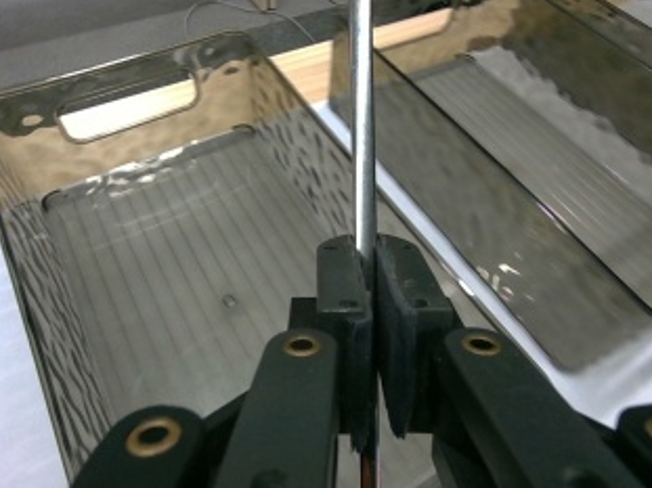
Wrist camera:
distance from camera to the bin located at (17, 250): 7.4 inches
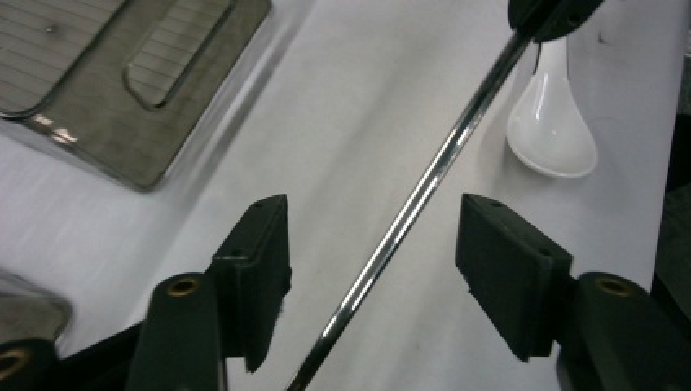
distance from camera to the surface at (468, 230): 3.7 inches
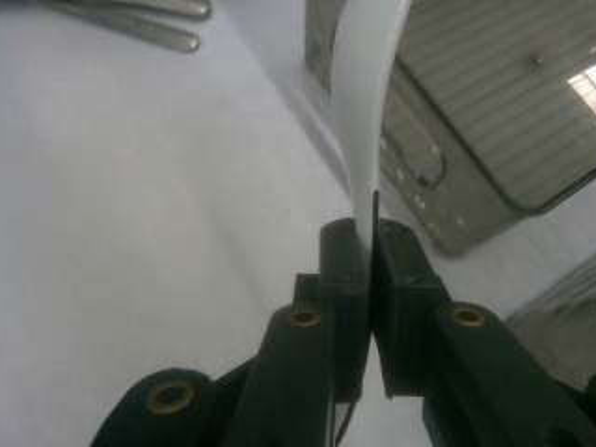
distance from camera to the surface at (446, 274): 8.1 inches
